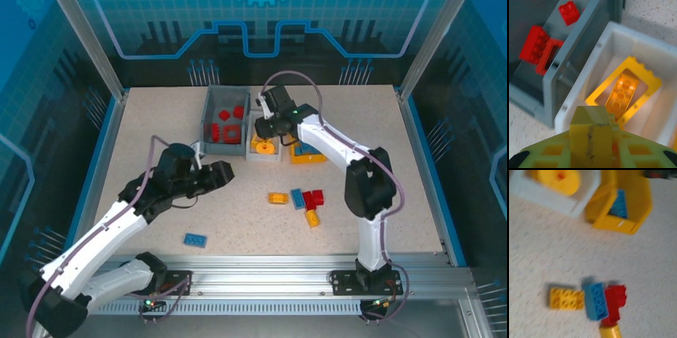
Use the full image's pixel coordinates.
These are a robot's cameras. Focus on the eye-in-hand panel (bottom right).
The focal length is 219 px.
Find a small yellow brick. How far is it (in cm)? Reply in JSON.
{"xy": [611, 337], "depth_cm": 39.3}
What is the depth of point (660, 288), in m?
0.575
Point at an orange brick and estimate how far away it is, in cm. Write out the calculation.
Position in the image: (567, 297)
Opposite edges: (566, 288), (566, 310)
Size in pixels = 310 - 288 = 22 px
Physical size ≈ 3.3 cm
Distance = focal length · physical size / size in pixels = 219 · 3.3 / 22 = 32.8 cm
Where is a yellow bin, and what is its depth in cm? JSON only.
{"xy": [635, 213], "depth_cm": 44.1}
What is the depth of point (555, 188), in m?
0.302
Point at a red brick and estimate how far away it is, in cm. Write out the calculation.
Position in the image: (615, 303)
Opposite edges: (612, 326), (616, 285)
Size in pixels = √((616 - 612)² + (326 - 285)²) = 41 px
Physical size ≈ 7.9 cm
Distance = focal length · physical size / size in pixels = 219 · 7.9 / 41 = 42.2 cm
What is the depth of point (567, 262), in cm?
36.9
